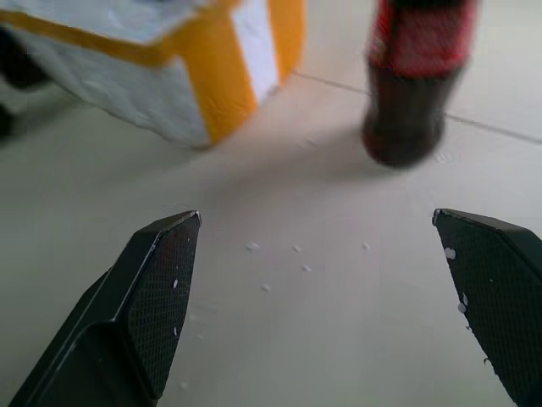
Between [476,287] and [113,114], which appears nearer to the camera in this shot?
[476,287]

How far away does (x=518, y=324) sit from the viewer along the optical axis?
66mm

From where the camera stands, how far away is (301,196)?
23.0 cm

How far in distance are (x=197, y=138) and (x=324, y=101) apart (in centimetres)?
10.9

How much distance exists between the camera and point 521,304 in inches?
2.56

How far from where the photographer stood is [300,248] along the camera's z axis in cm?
20.7

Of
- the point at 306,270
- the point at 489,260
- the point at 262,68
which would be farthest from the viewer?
the point at 262,68

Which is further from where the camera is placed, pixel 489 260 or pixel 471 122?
pixel 471 122

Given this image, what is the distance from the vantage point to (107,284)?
0.063m

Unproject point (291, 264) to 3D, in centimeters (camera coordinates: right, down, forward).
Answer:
(1.5, 3.7, 20.1)

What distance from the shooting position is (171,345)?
0.244 feet

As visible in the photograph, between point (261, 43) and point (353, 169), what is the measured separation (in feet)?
0.415

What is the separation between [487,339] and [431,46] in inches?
6.01

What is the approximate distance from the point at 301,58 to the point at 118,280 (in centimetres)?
29.5

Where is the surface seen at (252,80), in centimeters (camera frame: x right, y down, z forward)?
(-1.1, -10.1, 27.6)

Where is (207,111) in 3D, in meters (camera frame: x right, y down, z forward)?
(-0.045, -0.069, 0.253)

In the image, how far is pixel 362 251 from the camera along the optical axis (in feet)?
0.642

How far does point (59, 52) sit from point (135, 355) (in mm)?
261

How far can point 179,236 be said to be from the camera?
3.35 inches

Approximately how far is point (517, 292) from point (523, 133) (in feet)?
0.686

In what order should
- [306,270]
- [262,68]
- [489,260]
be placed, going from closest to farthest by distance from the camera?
[489,260]
[306,270]
[262,68]

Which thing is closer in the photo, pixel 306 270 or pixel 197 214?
pixel 197 214

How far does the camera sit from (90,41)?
210mm
